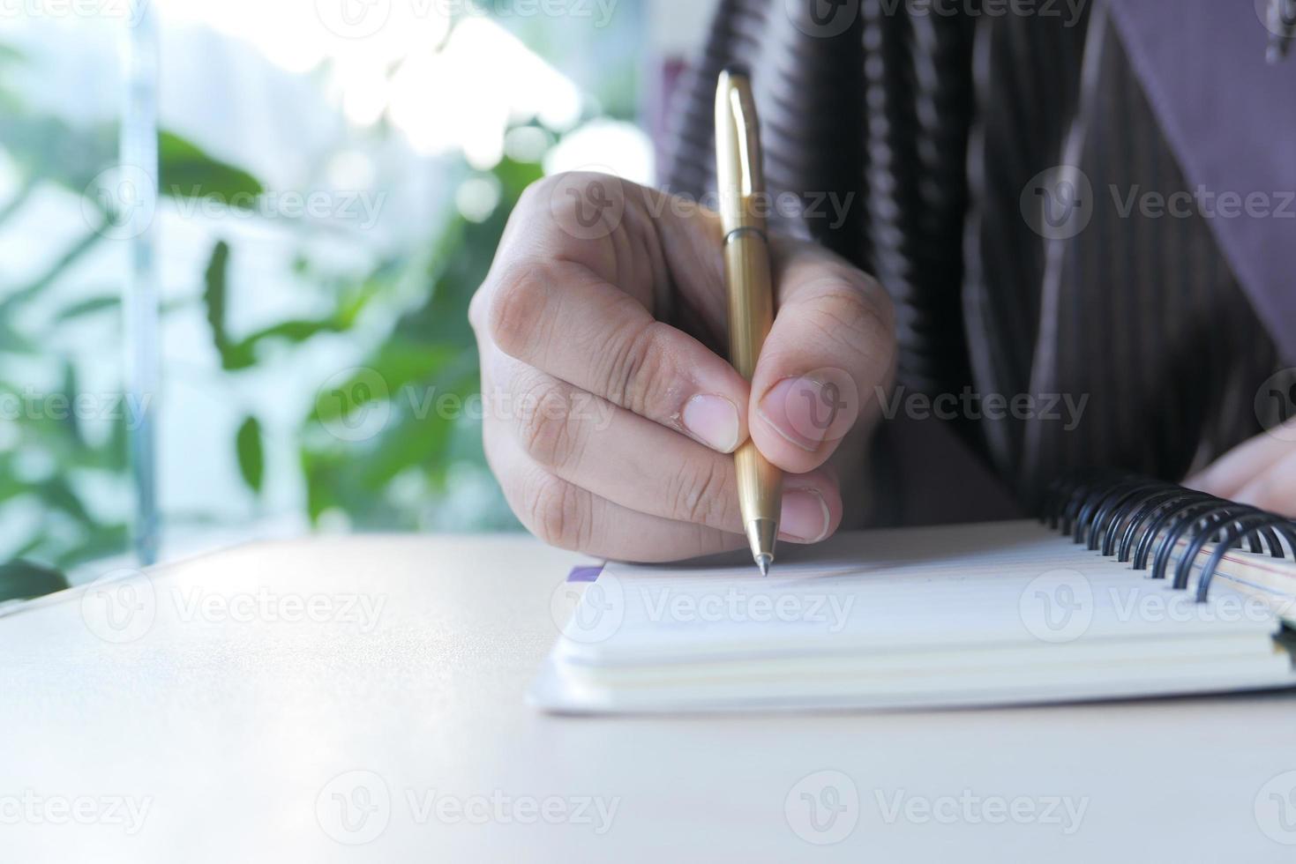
Q1. What's the camera's distance to the gold pen at (x=746, y=290)? (Unit: cm)
A1. Roughly 29.6 centimeters.

Q2. distance camera the point at (x=1258, y=97)
(Unit: cm)
A2. Close to 37.3 centimeters.

Q3. So which is further, the point at (x=1226, y=58) or the point at (x=1209, y=636)?
A3. The point at (x=1226, y=58) is further.

Q4. How far is the point at (x=865, y=688) from me, looking through this camera? (Unit: cm)
A4. Close to 20.7 centimeters.

Q5. What is the Euclidean distance between the gold pen at (x=746, y=290) and the point at (x=1258, y=97)? (Unit: cm)
A5. approx 18.8 centimeters

Q6. How much is the distance from the point at (x=1226, y=58) to the point at (x=1209, y=636)? (Unit: cm)
A6. About 24.1 centimeters, straight-line.

